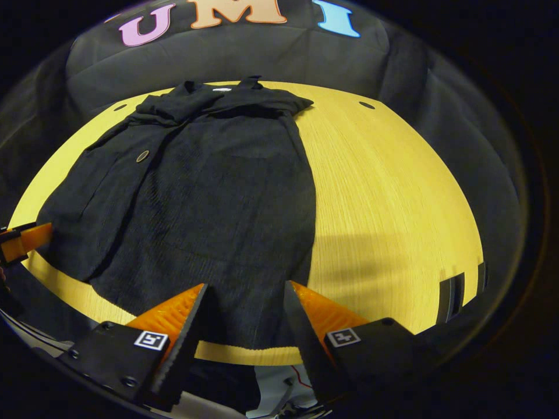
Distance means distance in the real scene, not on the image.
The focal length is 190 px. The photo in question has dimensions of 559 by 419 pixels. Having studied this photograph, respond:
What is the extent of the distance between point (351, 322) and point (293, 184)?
0.491 feet

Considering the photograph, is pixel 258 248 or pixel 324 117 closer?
pixel 258 248

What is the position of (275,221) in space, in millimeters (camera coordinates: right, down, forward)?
(-4, 11, 166)

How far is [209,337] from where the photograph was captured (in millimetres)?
103

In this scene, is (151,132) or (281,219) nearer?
(281,219)

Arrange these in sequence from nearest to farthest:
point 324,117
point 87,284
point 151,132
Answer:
point 87,284 → point 151,132 → point 324,117

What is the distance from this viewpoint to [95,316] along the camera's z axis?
0.275 feet

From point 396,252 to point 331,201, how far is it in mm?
89

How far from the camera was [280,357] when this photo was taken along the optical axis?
100mm

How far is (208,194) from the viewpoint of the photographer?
0.174 m

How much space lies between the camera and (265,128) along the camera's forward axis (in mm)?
258

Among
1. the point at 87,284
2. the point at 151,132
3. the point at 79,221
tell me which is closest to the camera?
the point at 87,284

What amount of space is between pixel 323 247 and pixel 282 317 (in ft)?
0.239

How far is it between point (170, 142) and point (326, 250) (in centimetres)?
24.0

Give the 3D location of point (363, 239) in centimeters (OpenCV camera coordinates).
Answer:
(8.0, 2.9, 16.5)

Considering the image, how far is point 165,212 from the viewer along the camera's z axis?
0.508ft

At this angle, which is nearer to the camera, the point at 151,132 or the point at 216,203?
the point at 216,203

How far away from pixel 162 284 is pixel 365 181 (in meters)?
0.245

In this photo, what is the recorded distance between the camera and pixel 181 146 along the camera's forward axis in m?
0.213

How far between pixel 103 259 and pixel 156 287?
6.5 centimetres

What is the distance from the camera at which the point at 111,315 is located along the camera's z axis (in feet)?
0.298

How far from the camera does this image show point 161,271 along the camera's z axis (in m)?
0.125

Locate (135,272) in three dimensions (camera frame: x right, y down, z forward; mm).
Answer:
(-118, 59, 118)
